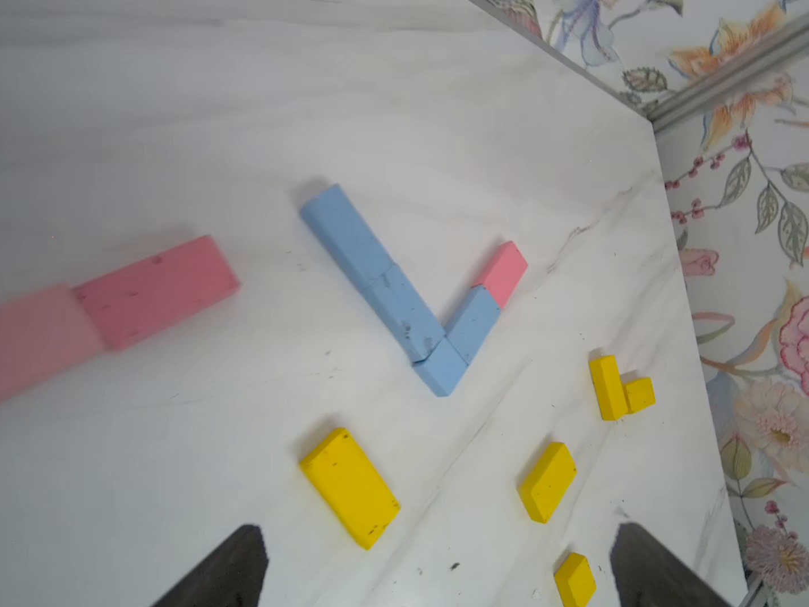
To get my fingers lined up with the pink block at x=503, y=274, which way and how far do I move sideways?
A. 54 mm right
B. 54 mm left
A.
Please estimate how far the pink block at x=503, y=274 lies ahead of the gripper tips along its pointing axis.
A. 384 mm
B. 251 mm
B.
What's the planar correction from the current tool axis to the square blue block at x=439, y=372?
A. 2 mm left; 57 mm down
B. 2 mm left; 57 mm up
A.
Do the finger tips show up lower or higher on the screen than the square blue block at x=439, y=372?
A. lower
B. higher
A.
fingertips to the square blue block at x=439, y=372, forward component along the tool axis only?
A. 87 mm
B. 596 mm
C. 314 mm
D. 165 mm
D.
